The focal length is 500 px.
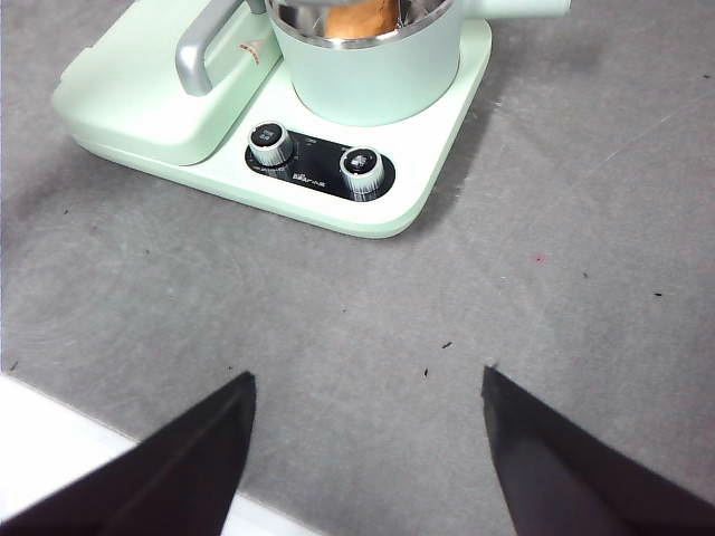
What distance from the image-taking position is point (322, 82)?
39.9 cm

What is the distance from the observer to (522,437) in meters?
0.095

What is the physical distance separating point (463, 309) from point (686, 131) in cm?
26.4

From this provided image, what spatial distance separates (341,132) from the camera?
0.430 meters

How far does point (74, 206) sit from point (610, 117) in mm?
521

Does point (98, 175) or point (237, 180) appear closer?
point (237, 180)

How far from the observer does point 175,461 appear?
0.082m

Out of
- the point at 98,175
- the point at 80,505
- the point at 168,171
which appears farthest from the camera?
the point at 98,175

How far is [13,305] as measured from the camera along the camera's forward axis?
45.6 cm

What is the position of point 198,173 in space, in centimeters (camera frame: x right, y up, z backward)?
(-14.4, 7.9, -43.2)

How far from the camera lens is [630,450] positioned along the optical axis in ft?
1.102

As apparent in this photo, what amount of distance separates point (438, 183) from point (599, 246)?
0.474 feet

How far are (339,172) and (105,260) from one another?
0.774ft

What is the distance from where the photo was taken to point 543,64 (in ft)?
1.671

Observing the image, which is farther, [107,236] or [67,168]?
[67,168]

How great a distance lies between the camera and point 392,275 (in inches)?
16.53

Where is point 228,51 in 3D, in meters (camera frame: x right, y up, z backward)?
(-0.119, 0.185, -0.436)

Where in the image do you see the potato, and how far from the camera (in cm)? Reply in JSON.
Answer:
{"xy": [360, 19], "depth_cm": 38.2}
